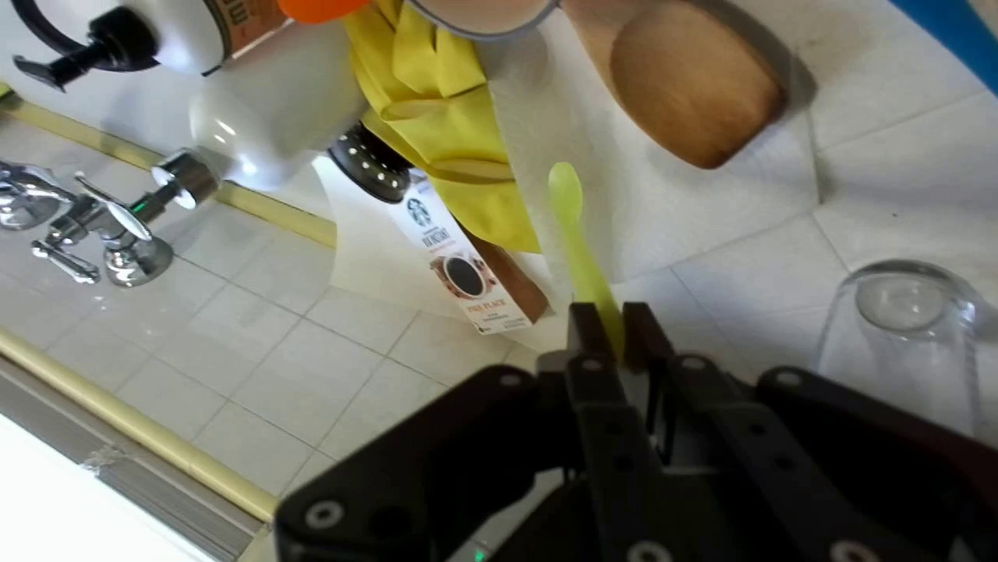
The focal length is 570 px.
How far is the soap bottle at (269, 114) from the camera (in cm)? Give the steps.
True size ≈ 13.5 cm
Edge pixels: (162, 185), (349, 63)
Size in the image = √((349 − 162)² + (185 − 63)²) = 223 px
Depth = focal length × true size / size in the image = 570 × 13.5 / 223 = 34.5 cm
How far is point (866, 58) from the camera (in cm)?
26.4
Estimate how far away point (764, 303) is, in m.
0.396
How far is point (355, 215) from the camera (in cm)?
57.2
